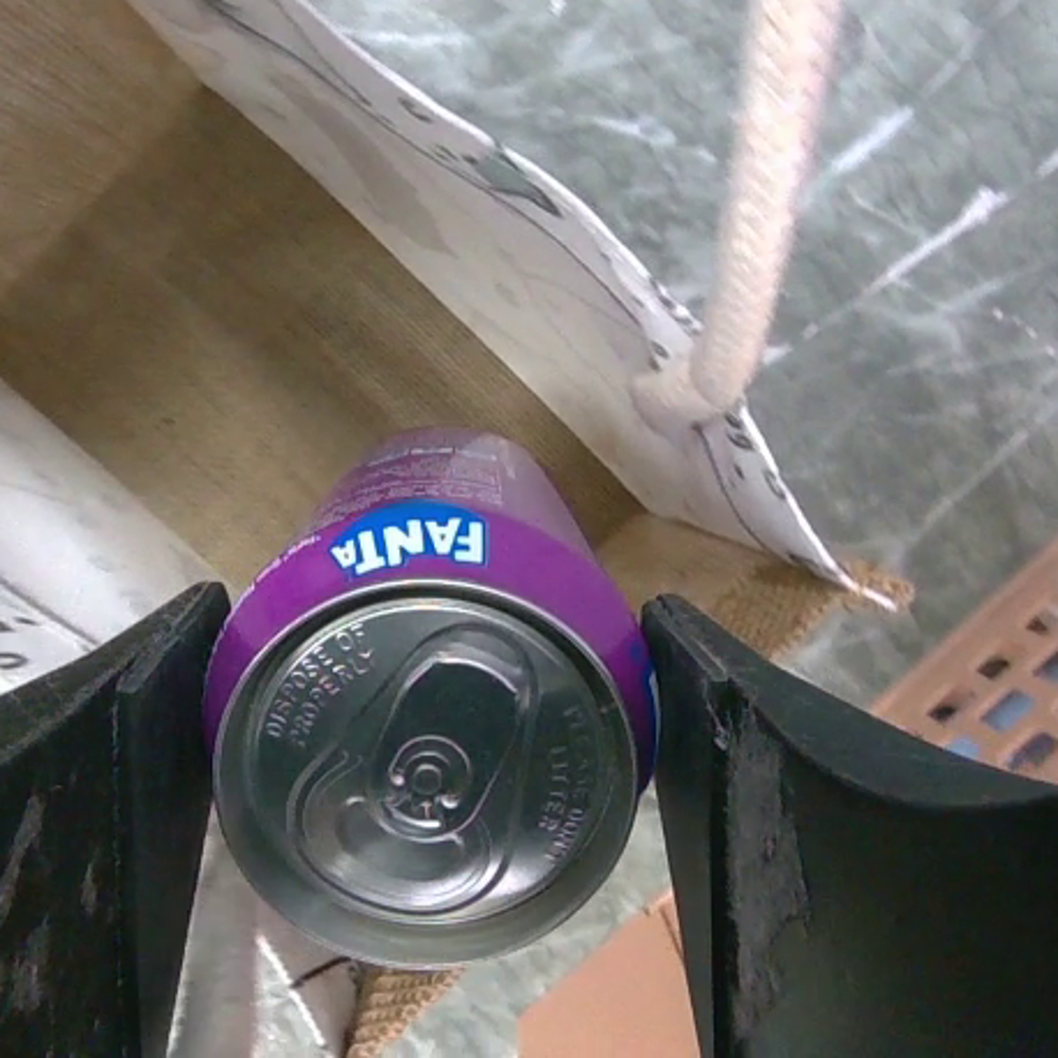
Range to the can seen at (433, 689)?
about 11 cm

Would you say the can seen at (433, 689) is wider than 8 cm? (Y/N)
N

